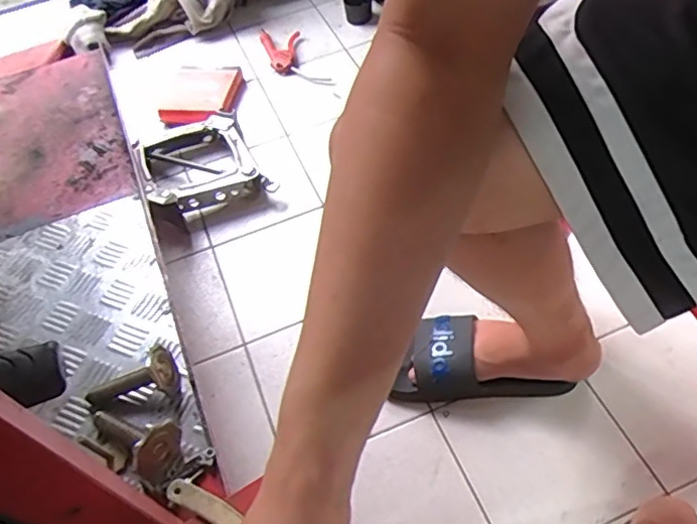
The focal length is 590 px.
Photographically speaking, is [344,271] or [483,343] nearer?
[344,271]

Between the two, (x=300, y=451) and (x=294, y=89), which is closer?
(x=300, y=451)

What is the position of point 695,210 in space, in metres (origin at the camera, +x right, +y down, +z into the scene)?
(0.220, -0.033, 0.374)

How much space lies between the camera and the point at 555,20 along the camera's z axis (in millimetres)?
365

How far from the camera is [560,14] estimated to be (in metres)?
0.37

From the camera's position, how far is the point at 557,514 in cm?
67.3

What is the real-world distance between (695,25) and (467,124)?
0.15 meters

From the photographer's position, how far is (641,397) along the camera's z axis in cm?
73.9

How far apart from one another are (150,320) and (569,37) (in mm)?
513

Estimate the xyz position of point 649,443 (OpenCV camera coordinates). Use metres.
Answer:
(0.358, 0.216, 0.701)

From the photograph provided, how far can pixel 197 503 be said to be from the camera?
0.51 meters

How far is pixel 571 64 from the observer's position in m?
0.35

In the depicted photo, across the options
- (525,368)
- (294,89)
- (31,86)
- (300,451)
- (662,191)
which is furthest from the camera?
(294,89)

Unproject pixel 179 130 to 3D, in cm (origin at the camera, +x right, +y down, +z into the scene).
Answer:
(-30.7, -23.9, 107.5)

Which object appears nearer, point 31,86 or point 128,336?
point 128,336

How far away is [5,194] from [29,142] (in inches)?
4.12

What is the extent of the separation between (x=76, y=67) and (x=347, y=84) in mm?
485

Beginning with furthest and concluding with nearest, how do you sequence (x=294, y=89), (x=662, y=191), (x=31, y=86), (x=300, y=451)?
(x=294, y=89)
(x=31, y=86)
(x=662, y=191)
(x=300, y=451)

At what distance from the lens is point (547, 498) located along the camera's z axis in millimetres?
685

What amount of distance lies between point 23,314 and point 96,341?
10.2cm

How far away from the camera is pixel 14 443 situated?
25.9 cm

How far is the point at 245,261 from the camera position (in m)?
0.92

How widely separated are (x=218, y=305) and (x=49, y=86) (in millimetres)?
444
